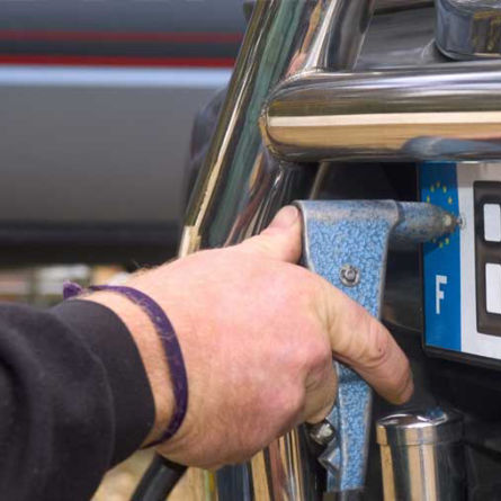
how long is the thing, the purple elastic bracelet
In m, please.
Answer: 0.070
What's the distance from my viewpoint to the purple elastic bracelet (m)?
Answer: 0.940
